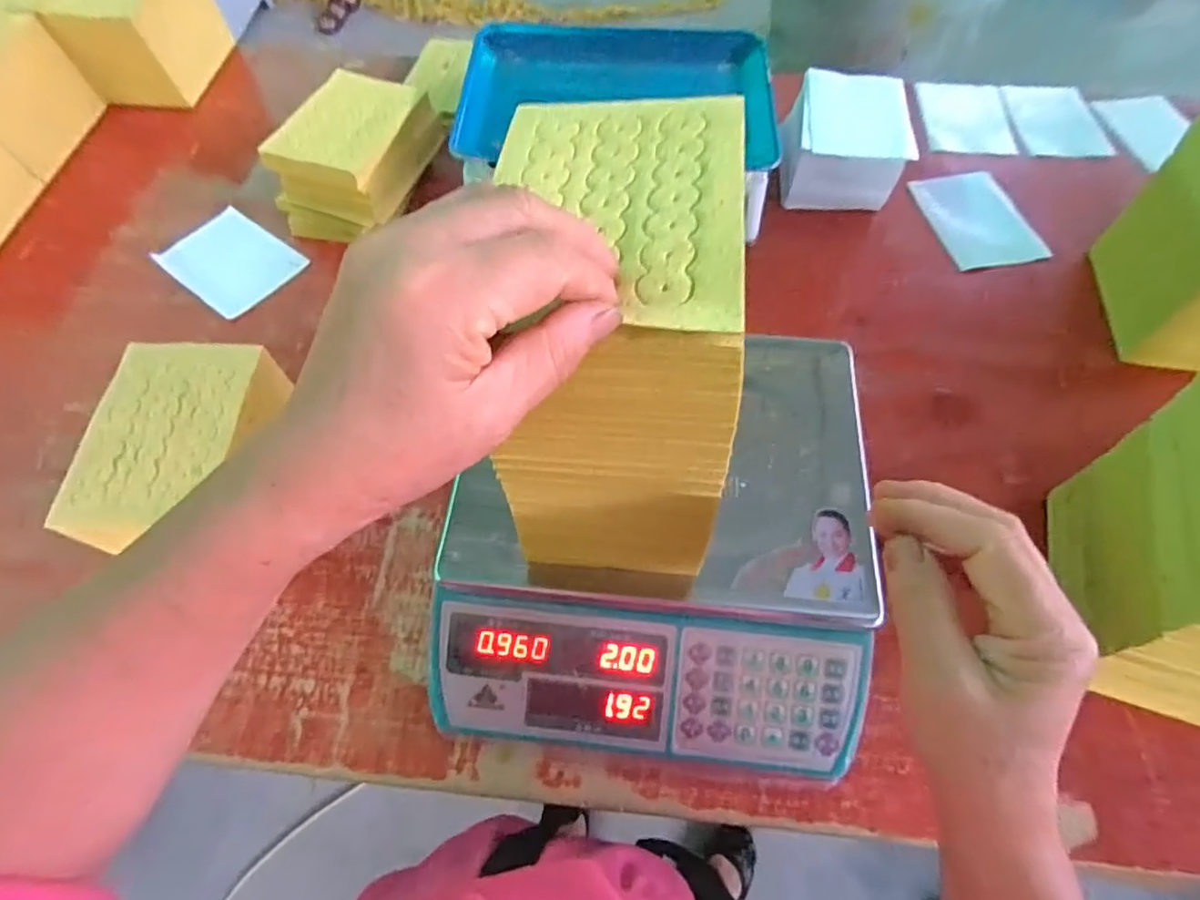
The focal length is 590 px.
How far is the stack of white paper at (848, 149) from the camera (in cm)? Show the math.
Edges: (848, 74), (848, 210)
Physical size: about 16.0 cm
Size in pixels = 210 - 74 = 136 px
Distance = focal length * physical size / size in pixels = 590 * 16.0 / 136 = 69.4 cm
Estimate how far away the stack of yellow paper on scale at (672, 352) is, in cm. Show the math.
Edges: (618, 100), (618, 571)
Physical size: about 26.1 cm
Size in pixels = 571 - 100 = 471 px
Distance = focal length * physical size / size in pixels = 590 * 26.1 / 471 = 32.7 cm
